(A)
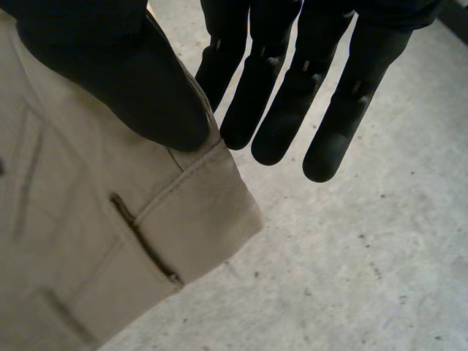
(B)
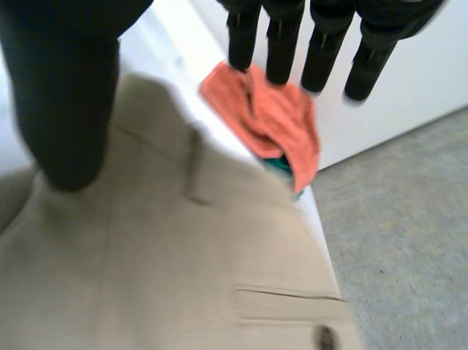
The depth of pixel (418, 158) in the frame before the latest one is 77.7 cm.
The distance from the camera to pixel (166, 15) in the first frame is 74.5 cm.
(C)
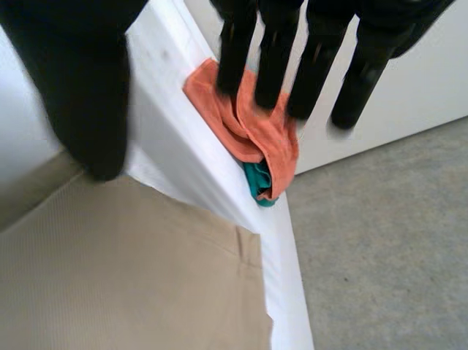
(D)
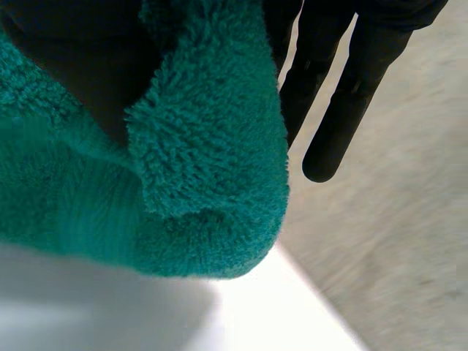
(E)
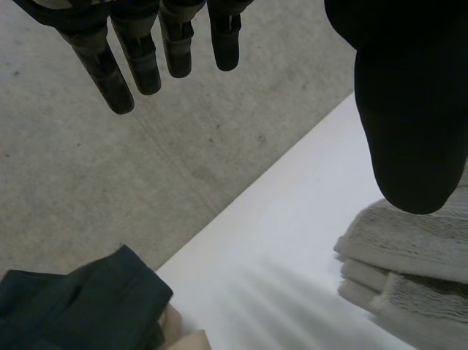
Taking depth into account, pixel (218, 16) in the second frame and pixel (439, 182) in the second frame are 63.5 cm apart.
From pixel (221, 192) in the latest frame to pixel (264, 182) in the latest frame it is 11.0 cm.
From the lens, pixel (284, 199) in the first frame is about 62.5 cm away.
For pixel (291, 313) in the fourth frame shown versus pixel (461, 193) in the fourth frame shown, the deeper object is pixel (461, 193) in the fourth frame shown.
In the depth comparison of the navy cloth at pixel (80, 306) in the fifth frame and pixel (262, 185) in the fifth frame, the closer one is the navy cloth at pixel (80, 306) in the fifth frame.
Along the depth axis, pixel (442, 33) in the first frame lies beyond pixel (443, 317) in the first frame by 43.6 cm.
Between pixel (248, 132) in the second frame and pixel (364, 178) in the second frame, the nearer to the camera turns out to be pixel (248, 132) in the second frame.
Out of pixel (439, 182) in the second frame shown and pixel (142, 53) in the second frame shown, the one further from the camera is pixel (439, 182) in the second frame shown.
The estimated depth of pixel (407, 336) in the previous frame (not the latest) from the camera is 45.6 cm.
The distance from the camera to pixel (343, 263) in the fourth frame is 54.0 cm.
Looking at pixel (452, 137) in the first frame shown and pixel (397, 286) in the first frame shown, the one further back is pixel (452, 137) in the first frame shown.
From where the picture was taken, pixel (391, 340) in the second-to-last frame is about 46.5 cm away.
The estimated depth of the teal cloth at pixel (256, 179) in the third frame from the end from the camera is 52.1 cm.
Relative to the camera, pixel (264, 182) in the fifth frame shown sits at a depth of 68.1 cm.
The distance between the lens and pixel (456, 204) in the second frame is 62.3 cm.
